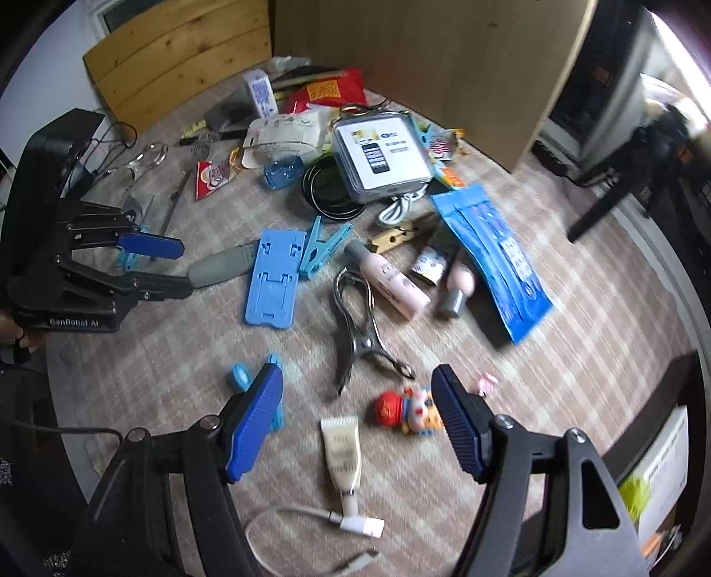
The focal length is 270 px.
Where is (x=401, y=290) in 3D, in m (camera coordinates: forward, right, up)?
(0.179, 0.029, 0.004)

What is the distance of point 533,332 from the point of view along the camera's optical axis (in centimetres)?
18.1

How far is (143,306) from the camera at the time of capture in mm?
204

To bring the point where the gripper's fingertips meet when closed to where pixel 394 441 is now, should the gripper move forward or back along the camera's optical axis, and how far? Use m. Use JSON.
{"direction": "forward", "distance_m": 0.031}

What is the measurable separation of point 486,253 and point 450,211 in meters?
0.04

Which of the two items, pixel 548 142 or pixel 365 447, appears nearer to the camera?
pixel 365 447

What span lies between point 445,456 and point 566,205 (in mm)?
280

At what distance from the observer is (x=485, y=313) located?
7.43 inches

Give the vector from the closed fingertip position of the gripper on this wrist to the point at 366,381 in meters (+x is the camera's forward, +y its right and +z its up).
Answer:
(0.047, 0.005, -0.020)

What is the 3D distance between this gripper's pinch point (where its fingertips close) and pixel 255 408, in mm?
60

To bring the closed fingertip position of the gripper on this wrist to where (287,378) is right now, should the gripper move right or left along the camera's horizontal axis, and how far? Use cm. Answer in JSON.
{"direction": "left", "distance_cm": 4.9}

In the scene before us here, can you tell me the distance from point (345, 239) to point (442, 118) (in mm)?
205

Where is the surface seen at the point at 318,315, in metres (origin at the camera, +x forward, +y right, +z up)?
(0.195, -0.028, -0.014)

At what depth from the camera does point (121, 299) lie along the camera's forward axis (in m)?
0.12

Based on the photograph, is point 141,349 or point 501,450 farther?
point 141,349

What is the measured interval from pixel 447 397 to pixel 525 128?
0.26 meters

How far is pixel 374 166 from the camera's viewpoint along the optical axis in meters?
0.19

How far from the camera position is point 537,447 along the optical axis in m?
0.06

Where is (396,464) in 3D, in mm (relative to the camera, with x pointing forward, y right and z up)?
(154, 26, -110)

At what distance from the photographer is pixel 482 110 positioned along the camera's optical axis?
0.717ft

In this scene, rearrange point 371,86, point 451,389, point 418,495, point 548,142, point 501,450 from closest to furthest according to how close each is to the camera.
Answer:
point 501,450
point 451,389
point 418,495
point 548,142
point 371,86

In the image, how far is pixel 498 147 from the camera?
9.22 inches

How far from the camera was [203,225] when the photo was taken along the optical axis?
234 millimetres

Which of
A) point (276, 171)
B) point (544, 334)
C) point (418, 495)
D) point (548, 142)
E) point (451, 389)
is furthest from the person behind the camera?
point (548, 142)

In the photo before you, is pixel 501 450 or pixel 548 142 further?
pixel 548 142

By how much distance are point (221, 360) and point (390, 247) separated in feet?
0.51

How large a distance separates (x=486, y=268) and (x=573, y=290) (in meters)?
0.11
